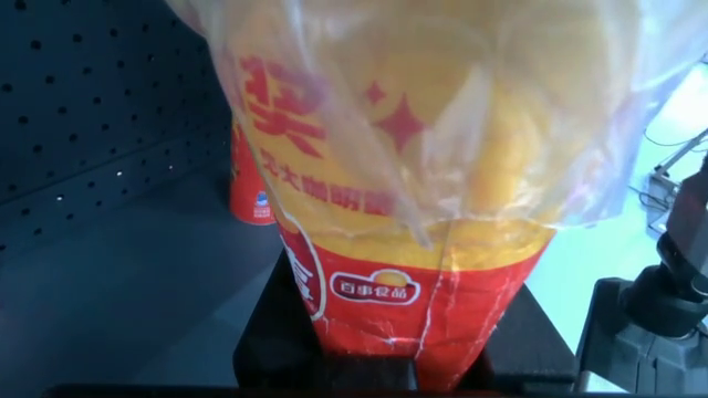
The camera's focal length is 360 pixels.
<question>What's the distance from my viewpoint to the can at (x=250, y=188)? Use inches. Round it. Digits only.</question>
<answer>14</answer>
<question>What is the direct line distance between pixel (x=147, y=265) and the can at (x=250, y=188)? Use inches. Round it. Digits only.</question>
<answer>4</answer>
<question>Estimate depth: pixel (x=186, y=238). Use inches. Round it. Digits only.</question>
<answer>14</answer>
